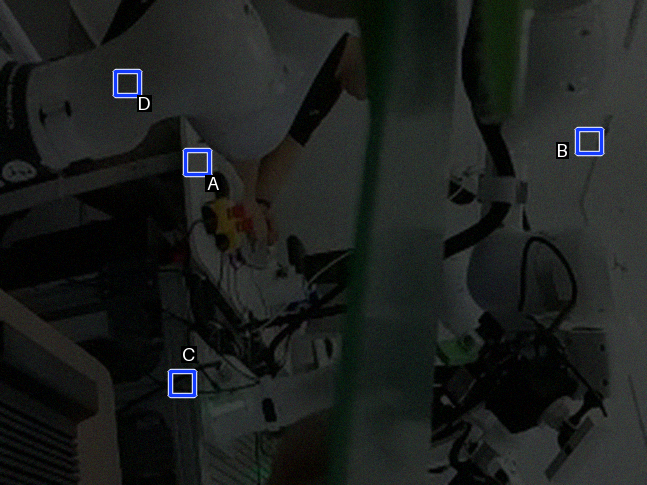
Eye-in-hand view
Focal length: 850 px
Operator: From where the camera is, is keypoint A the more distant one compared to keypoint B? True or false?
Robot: false
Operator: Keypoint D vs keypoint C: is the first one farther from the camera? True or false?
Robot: false
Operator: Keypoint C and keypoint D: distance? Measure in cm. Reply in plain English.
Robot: Just about 112 centimetres.
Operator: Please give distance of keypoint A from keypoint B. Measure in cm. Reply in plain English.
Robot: 312 centimetres
